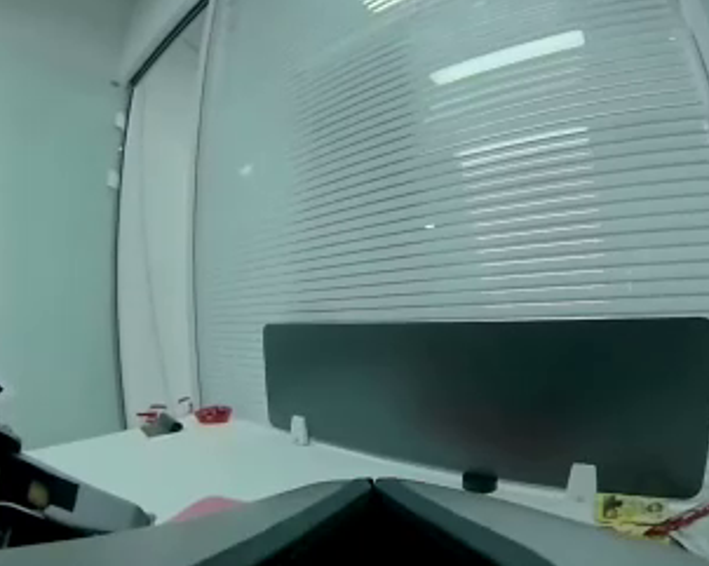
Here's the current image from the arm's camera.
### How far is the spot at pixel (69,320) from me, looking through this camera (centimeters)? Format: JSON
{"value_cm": 150.9}

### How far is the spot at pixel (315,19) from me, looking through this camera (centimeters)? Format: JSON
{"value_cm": 81.8}

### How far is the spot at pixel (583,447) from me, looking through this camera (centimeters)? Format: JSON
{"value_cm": 39.3}

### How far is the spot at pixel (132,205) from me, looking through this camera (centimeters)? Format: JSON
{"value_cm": 168.2}

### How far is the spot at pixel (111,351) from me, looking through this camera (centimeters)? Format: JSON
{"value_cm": 166.2}

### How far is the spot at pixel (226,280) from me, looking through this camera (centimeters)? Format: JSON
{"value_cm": 95.6}

